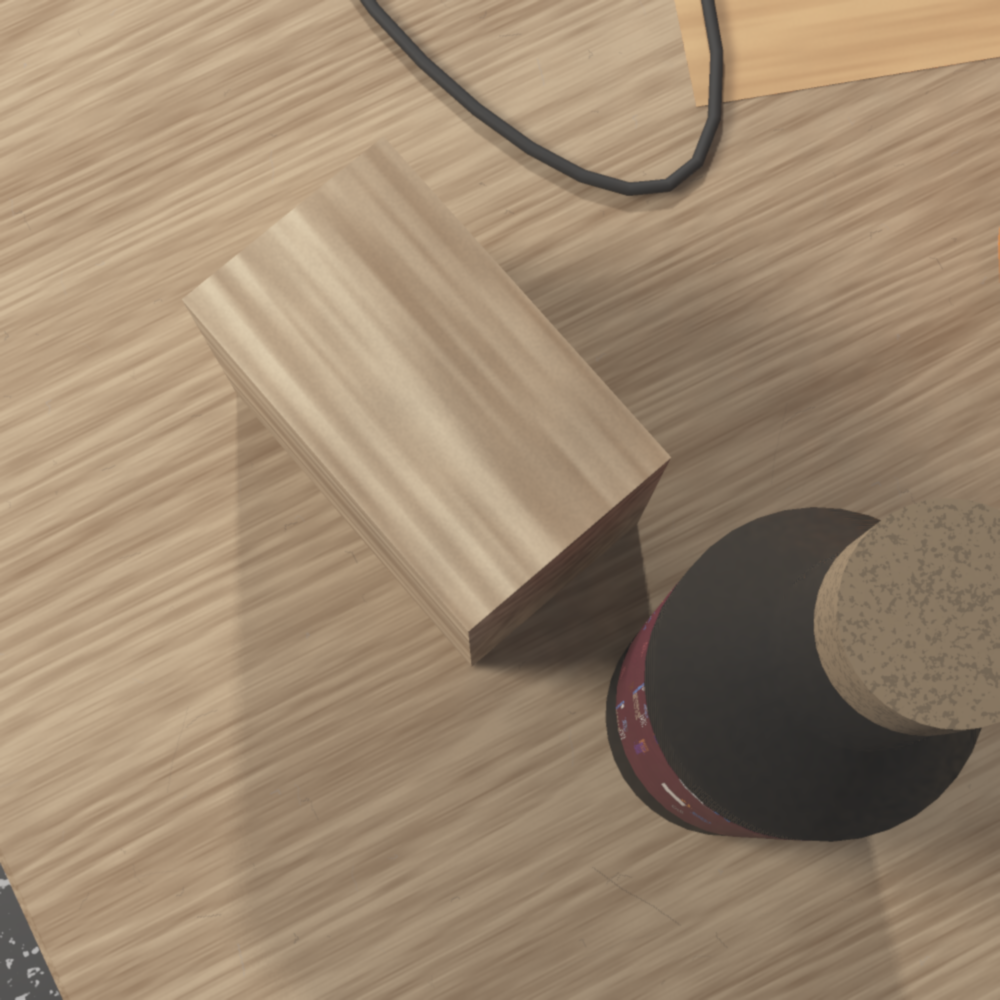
Measured in 3D, the distance from the bottle at (815, 673) to the spot at pixel (139, 243) is 28cm.
Of the bottle at (815, 673) and the spot at pixel (806, 977), the one nearer the lens is the bottle at (815, 673).
In this image, the depth of the spot at pixel (673, 671) is roughly 32cm.
Measured from the camera, the spot at pixel (350, 508) is 42cm away.
Between the spot at pixel (386, 17) and the spot at pixel (365, 292), the one that lies farther from the camera is the spot at pixel (386, 17).
Comparing how far the spot at pixel (274, 303) and the spot at pixel (139, 243) are from the camera, the farther is the spot at pixel (139, 243).
From the spot at pixel (386, 17) to the spot at pixel (350, 508) it is 15cm.
